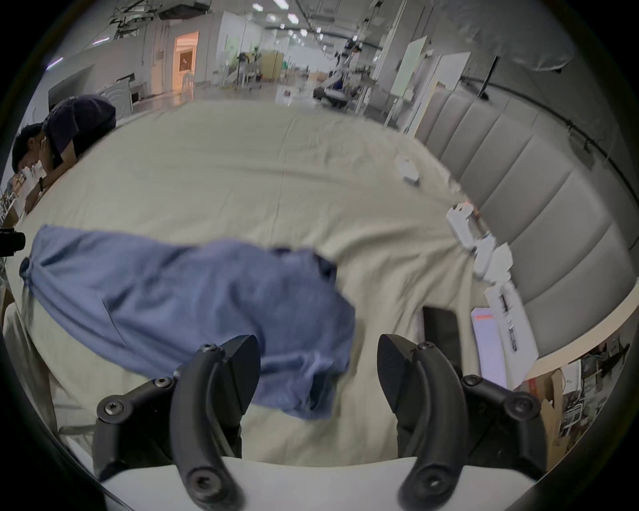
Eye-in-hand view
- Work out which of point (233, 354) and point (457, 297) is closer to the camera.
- Point (233, 354)
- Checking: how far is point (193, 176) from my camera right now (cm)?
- About 26.2 cm
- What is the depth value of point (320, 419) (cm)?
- About 12.8 cm
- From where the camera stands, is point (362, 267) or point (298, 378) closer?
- Point (298, 378)
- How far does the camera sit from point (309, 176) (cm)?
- About 32.3 cm
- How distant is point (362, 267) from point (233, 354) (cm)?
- About 18.6 cm
